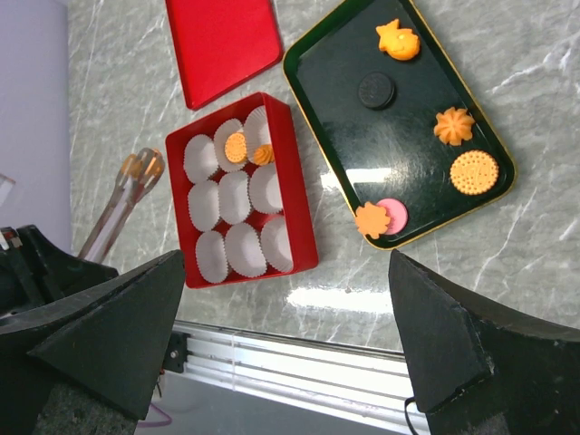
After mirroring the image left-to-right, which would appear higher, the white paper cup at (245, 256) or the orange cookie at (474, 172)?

The orange cookie.

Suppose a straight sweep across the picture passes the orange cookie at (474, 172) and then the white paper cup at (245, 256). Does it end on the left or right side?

Left.

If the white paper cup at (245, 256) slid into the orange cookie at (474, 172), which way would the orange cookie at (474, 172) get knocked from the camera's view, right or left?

Right.

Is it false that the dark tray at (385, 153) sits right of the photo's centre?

No.

